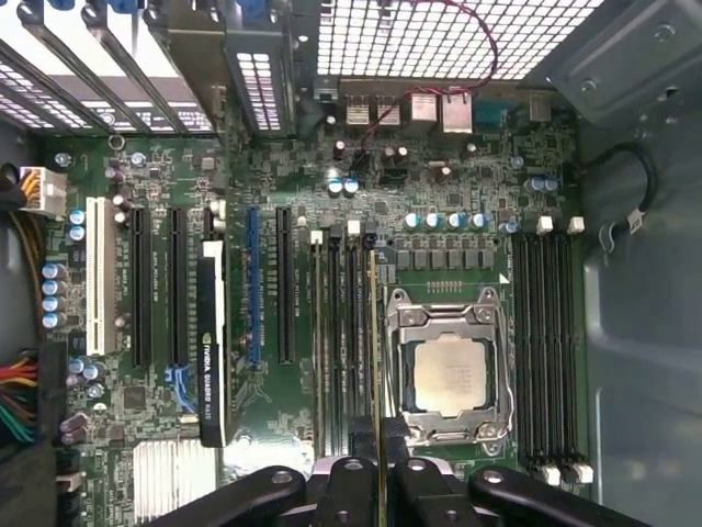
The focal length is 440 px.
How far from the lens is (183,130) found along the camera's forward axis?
0.803ft

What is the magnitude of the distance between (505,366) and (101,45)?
0.254 m

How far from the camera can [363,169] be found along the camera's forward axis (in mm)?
261

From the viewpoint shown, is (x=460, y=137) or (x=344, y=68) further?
(x=460, y=137)

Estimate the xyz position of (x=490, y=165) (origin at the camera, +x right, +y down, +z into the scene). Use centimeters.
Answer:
(8.8, -6.5, 27.0)

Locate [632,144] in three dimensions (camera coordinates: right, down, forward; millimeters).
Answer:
(149, -66, 226)

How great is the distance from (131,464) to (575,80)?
0.314 meters

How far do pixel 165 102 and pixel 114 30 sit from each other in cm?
6.0

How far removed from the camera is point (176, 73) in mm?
179

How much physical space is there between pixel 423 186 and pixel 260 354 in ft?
0.461

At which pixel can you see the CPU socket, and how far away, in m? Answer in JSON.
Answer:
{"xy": [448, 372], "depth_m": 0.255}

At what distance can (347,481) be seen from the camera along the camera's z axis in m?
0.105

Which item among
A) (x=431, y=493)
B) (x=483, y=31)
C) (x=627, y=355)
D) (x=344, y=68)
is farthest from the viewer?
(x=627, y=355)

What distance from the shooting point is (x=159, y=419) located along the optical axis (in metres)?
0.246

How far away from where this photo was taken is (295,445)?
0.253 meters

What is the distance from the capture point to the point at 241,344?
0.208 metres

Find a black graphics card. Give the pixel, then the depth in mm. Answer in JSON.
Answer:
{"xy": [212, 342], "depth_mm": 184}

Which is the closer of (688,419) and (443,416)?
(688,419)

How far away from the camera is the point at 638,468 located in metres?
0.232
